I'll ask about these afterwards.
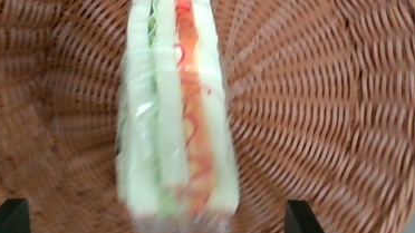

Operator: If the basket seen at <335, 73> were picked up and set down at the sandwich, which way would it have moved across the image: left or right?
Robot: left
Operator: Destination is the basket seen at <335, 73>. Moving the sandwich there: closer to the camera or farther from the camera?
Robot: farther
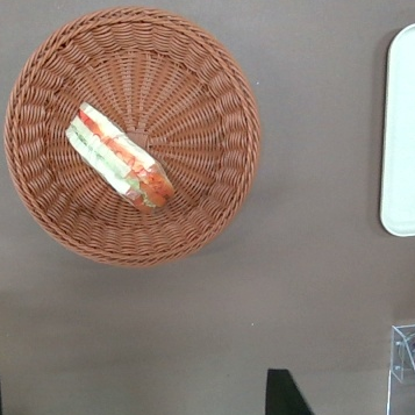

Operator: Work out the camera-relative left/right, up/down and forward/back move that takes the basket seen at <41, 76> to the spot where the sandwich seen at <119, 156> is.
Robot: right by 9.3 cm / down by 9.8 cm / back by 3.9 cm
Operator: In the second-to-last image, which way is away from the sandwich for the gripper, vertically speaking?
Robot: down
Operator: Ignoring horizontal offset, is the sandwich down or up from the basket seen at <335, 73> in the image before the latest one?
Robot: down
